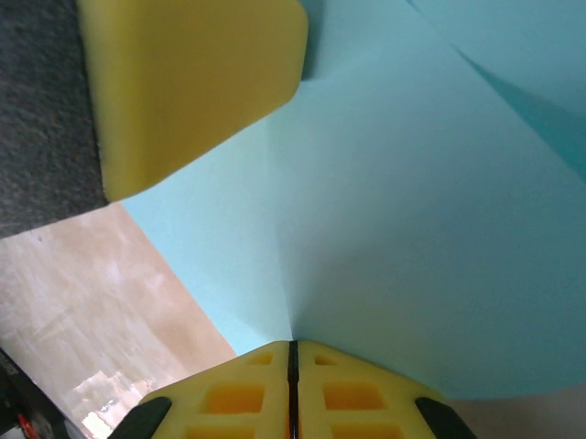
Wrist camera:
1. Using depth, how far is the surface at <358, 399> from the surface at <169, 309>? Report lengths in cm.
Around 8.2 cm, point to point.
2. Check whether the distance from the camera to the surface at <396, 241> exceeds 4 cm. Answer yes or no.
Yes.
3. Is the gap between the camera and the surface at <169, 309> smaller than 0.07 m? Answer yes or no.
No.
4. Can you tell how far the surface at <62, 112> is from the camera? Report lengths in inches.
Estimated at 1.5 in.
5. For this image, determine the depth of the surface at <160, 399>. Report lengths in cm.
Roughly 6.3 cm.
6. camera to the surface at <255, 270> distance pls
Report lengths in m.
It's roughly 0.095 m from the lens.
